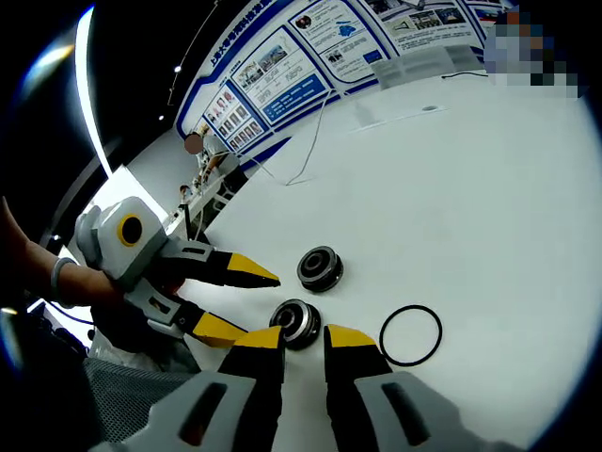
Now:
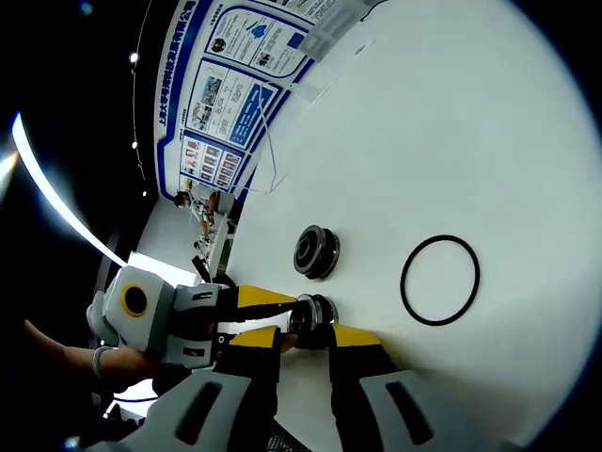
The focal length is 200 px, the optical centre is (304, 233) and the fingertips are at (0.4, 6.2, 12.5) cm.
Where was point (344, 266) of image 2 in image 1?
[339, 290]
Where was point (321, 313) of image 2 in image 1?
[310, 321]
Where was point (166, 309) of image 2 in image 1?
[153, 250]
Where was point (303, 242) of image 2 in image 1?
[314, 256]
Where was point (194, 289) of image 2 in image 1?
[186, 242]
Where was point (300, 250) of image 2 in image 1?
[309, 262]
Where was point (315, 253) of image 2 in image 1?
[323, 272]
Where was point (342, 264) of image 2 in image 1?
[338, 288]
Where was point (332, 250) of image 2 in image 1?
[336, 275]
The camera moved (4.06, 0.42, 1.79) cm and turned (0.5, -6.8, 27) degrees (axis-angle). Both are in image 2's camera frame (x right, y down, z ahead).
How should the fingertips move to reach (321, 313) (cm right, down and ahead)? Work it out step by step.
In image 1: (310, 321)
Lens distortion: small
Without the rotation = (310, 321) rotated by (-0.5, 6.8, -27) degrees = (374, 307)
Shift in x = 374 - 321 = 53 px
Pixels from centre = 374 - 304 = 70 px
Depth = (focal length · move right - pixels from centre · move ahead) / shift = (200 · 4.06 - 70 · 1.79) / 53 = (812 - 125.3) / 53 = 686.7 / 53 = 13.0 cm
Right of the camera ≈ 1.2 cm
Down from the camera ≈ 5.5 cm
Offset = (right, down, depth) - fingertips = (1.2, 5.5, 13.0) - (0.4, 6.2, 12.5) = (0.8, -0.7, 0.5) cm
Would closing now pinch that exact spot? yes
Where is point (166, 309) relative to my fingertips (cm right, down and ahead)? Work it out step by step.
In image 1: (153, 250)
Lens distortion: too large to triangulate
Depth by eye ≈ 13.5 cm
Right of the camera ≈ -12.2 cm
Down from the camera ≈ 6.7 cm
Offset = (right, down, depth) - fingertips = (-12.2, 6.7, 13.5) - (0.4, 6.2, 12.5) = (-12.6, 0.5, 1.0) cm
Would closing now pinch that exact spot? no
